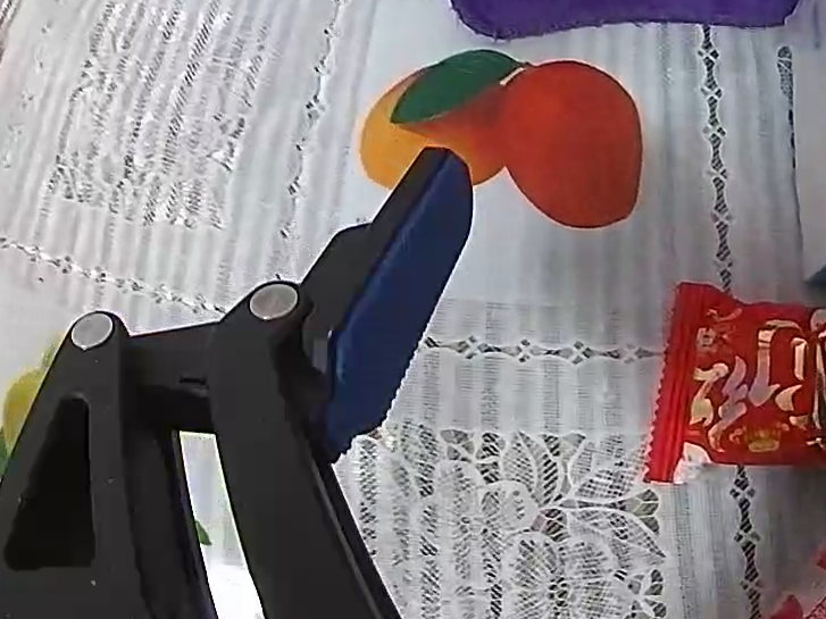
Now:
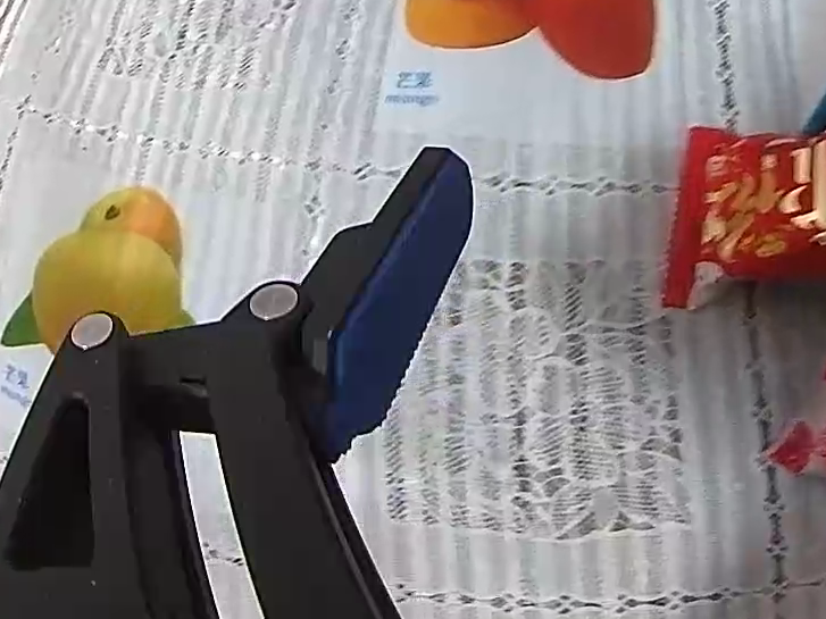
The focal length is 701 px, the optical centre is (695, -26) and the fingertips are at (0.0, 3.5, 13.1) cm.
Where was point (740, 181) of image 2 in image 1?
[732, 364]
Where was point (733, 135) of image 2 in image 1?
[727, 297]
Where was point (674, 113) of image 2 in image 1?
[661, 265]
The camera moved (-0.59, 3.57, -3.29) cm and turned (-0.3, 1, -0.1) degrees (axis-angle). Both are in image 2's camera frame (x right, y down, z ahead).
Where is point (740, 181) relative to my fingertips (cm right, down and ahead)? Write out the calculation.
In image 1: (732, 364)
Lens distortion: too large to triangulate
Estimated depth ≈ 17.9 cm
Right of the camera = (x − centre x) × depth / focal length = (740 − 695) × 17.9 / 701 = 1.1 cm
Down from the camera = (y − centre y) × depth / focal length = (181 − (-26)) × 17.9 / 701 = 5.3 cm
Offset = (right, down, depth) − fingertips = (1.1, 5.3, 17.9) − (0.0, 3.5, 13.1) = (1.1, 1.8, 4.8) cm
Between the fingers? no
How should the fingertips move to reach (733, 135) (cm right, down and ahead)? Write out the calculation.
In image 1: (727, 297)
Lens distortion: too large to triangulate
Estimated depth ≈ 20.1 cm
Right of the camera = (x − centre x) × depth / focal length = (733 − 695) × 20.1 / 701 = 1.1 cm
Down from the camera = (y − centre y) × depth / focal length = (135 − (-26)) × 20.1 / 701 = 4.6 cm
Offset = (right, down, depth) − fingertips = (1.1, 4.6, 20.1) − (0.0, 3.5, 13.1) = (1.1, 1.1, 7.0) cm
Between the fingers? no
